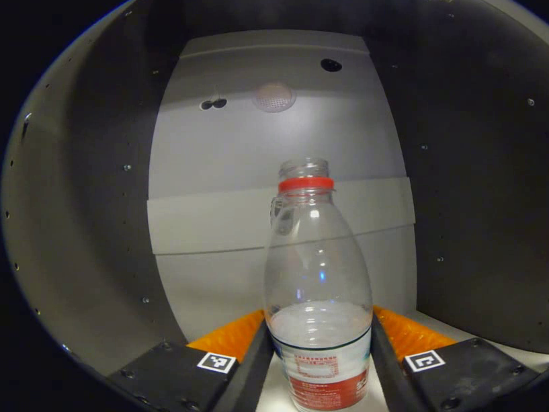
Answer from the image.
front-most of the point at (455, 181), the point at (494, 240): the point at (494, 240)
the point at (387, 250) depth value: 255 mm
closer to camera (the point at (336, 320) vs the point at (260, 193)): the point at (336, 320)
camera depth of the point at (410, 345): 68 mm
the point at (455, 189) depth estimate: 174 mm
